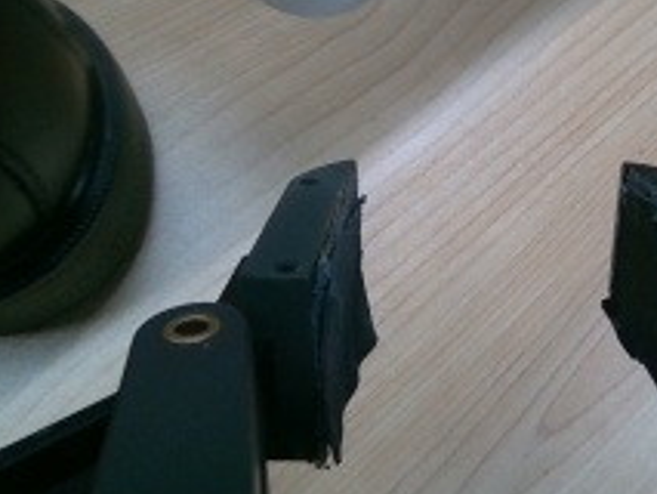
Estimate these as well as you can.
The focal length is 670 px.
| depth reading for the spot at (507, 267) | 0.194m. |
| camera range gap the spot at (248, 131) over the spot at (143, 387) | 0.123m. |
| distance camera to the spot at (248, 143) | 0.191m. |
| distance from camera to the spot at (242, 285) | 0.079m. |
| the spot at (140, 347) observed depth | 0.074m. |
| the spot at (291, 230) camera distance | 0.088m. |
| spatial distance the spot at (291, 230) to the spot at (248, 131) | 0.109m. |
